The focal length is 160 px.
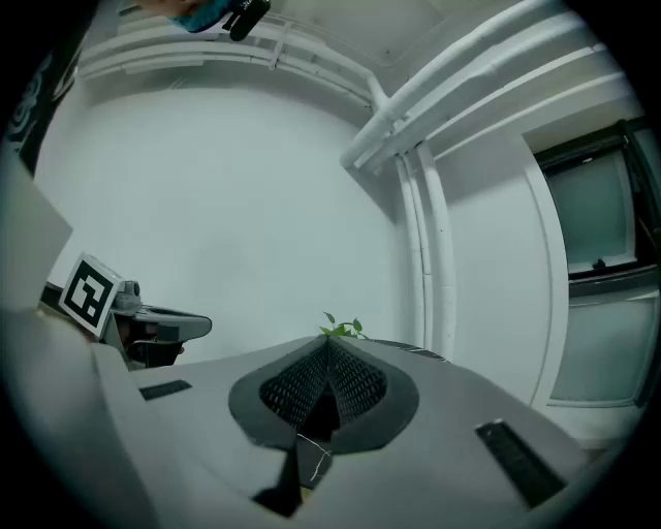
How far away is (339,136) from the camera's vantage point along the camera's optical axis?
1.163 meters

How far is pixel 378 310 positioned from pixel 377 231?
61.2cm

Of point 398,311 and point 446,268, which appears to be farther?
point 398,311

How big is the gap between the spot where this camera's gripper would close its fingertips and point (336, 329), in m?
0.571

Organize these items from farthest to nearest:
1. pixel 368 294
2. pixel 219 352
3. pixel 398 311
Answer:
pixel 398 311, pixel 368 294, pixel 219 352

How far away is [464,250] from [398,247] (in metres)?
0.544

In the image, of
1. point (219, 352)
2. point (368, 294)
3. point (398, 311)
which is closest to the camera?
point (219, 352)

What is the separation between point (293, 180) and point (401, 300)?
3.988 ft

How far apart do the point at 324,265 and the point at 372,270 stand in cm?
38.9

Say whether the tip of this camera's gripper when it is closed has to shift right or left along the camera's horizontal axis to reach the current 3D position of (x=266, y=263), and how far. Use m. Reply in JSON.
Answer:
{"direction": "left", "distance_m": 0.323}

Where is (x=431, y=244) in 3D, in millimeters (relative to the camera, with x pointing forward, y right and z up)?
(842, 609, 107)

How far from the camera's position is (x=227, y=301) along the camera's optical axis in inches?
26.45

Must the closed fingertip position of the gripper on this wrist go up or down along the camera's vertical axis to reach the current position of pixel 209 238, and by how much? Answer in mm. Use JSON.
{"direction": "up", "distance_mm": 172}

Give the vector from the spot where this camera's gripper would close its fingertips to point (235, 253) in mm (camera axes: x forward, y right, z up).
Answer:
(610, -464, 96)

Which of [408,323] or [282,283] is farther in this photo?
[408,323]

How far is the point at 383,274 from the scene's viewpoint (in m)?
1.180

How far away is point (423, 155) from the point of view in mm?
828

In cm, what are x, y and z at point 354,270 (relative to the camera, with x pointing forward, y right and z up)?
(105.6, 17.0, -5.5)

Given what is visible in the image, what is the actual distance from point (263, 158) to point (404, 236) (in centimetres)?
118.3

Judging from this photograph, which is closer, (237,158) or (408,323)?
(237,158)

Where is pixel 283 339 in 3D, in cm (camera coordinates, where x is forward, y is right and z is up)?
(77.7, -25.0, -41.7)

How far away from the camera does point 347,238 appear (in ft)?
3.492

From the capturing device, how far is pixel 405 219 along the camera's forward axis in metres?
1.213

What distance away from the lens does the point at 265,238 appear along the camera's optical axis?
0.801 meters

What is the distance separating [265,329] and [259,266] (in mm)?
330

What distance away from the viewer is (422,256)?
876mm

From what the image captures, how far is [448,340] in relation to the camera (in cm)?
68.4
